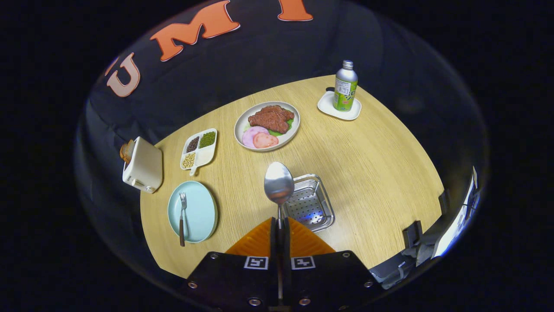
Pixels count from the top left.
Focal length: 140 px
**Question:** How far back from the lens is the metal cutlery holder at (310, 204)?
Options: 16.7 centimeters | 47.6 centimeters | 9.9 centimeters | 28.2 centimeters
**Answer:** 28.2 centimeters

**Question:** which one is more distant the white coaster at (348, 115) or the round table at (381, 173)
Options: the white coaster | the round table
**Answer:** the white coaster

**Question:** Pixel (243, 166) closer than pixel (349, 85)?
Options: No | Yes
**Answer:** No

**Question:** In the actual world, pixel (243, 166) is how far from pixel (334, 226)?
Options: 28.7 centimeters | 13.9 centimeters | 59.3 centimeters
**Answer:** 28.7 centimeters

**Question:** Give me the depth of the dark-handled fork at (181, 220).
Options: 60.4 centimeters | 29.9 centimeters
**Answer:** 29.9 centimeters

